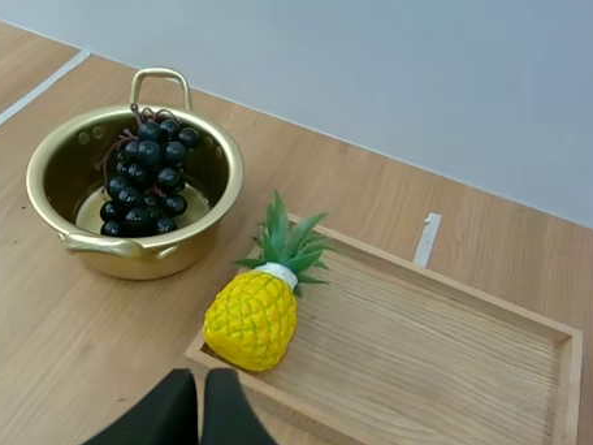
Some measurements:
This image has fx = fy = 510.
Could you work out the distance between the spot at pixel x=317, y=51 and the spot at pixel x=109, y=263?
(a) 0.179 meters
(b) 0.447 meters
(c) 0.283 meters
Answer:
(c) 0.283 meters
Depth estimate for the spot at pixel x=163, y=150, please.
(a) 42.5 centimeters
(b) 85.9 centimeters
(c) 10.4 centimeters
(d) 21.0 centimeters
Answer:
(a) 42.5 centimeters
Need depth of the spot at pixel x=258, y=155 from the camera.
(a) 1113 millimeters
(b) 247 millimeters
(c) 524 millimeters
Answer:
(c) 524 millimeters
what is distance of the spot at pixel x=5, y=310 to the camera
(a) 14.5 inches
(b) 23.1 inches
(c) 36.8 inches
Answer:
(a) 14.5 inches
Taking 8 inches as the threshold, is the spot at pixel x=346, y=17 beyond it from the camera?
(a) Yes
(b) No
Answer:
(a) Yes
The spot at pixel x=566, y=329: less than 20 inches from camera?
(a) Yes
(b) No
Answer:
(a) Yes
